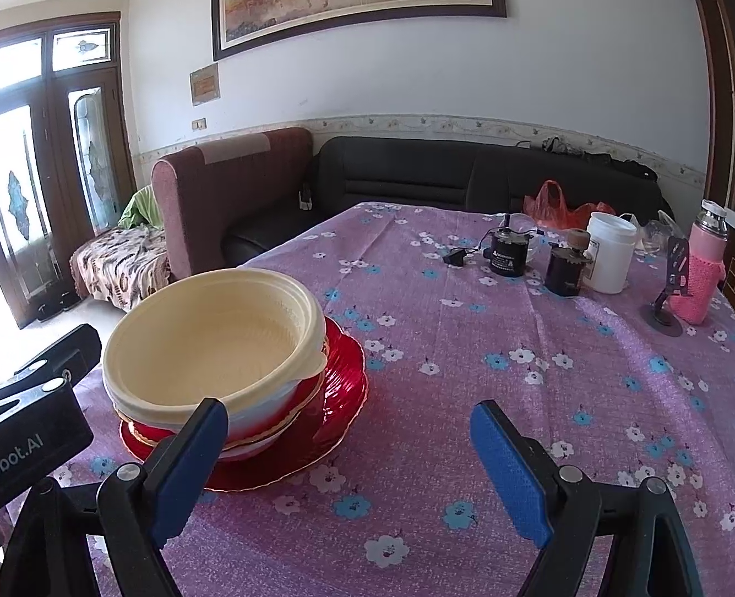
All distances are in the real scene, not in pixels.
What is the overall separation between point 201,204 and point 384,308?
119.3cm

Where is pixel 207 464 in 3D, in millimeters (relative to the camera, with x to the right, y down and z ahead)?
(-47, 49, 84)

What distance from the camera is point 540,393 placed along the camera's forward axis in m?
0.27

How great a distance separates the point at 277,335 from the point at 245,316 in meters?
0.03

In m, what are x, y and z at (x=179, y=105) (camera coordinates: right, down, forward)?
(-1.500, -1.600, 2.116)

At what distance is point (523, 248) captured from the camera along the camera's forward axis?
46.1cm

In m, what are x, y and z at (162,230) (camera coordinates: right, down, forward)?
(-1.387, -0.474, 1.970)

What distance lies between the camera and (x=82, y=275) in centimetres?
182.0

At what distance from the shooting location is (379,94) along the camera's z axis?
1.63 metres

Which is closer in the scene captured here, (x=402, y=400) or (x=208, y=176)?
(x=402, y=400)

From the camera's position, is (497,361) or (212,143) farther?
(212,143)

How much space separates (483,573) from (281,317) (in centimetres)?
22.6

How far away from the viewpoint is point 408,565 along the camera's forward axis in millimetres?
156

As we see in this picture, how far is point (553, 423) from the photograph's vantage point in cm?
24.6

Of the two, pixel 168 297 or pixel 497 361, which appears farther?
pixel 497 361

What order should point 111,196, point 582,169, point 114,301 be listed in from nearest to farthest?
point 582,169 → point 114,301 → point 111,196

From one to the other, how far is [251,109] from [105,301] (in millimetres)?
1755

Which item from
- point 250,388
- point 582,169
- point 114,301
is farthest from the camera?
point 114,301

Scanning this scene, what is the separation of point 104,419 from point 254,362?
0.18 meters

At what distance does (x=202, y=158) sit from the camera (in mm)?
1202

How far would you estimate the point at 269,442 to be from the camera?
187 mm

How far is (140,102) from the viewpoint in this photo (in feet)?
7.32

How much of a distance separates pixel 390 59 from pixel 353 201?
0.85 meters
